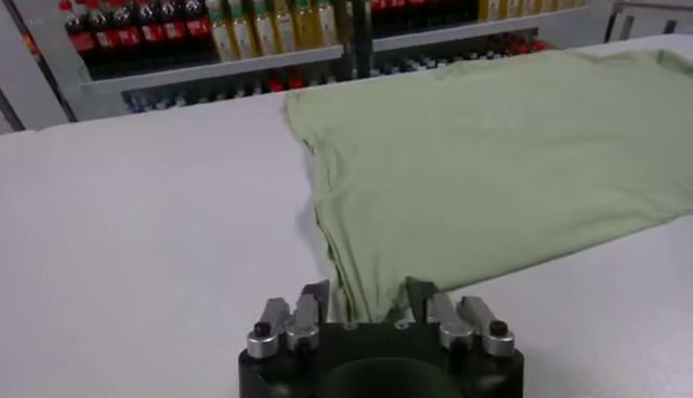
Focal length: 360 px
* **camera range to the point at (297, 66):** 1461 millimeters
* **the point at (666, 222)/the point at (639, 49) farther from lens:** the point at (639, 49)
* **range to the point at (237, 227):** 334 millimeters
* **estimated depth of the point at (18, 231):** 359 millimeters
* **distance camera to the point at (198, 61):** 1220 millimeters
* **Distance (the point at (297, 66), the point at (237, 227)):** 1275 millimeters
* **camera depth of the point at (522, 266):** 272 millimeters
